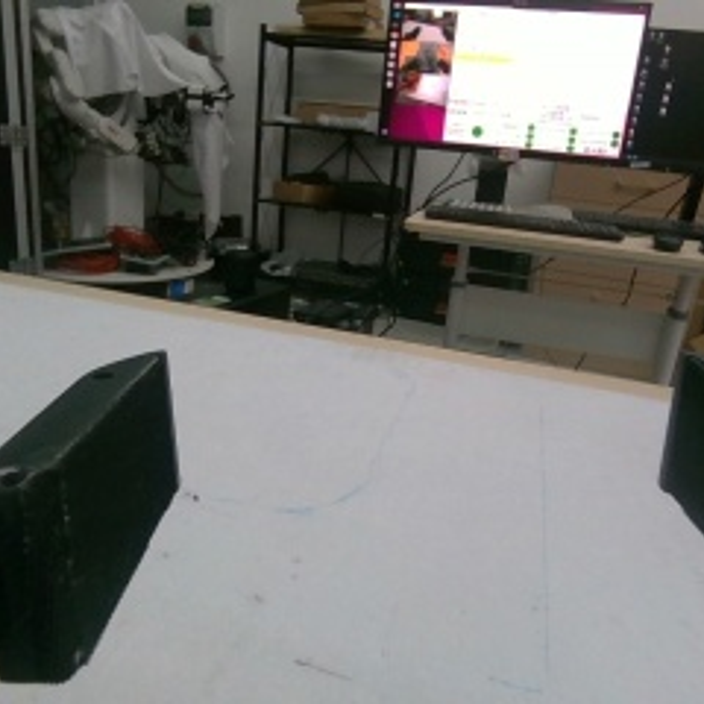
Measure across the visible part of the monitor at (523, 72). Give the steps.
Real size ≈ 58.0 cm
Endpoints: (388, 60), (634, 83)
Size in the image = √((634 - 388)² + (83 - 60)²) = 247 px
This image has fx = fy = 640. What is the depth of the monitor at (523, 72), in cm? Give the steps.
Depth = focal length × real size / size in the image = 640 × 58.0 / 247 = 150.3 cm
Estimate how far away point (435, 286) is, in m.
2.755
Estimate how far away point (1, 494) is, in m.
0.062
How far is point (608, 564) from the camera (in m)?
0.223
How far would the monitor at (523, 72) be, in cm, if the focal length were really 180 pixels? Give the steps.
Depth = focal length × real size / size in the image = 180 × 58.0 / 247 = 42.3 cm
